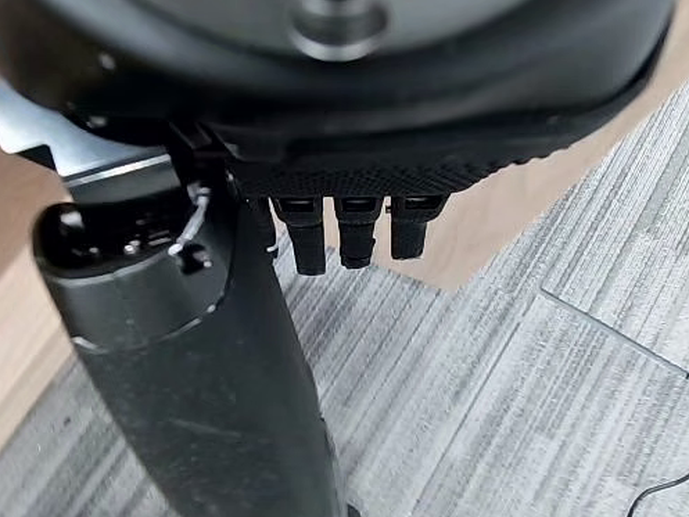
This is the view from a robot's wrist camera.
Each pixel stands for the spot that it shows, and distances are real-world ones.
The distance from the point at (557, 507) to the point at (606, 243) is 33.2 centimetres.
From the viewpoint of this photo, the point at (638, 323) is 52.9 centimetres away.
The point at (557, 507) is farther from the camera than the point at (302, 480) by 38.6 centimetres.
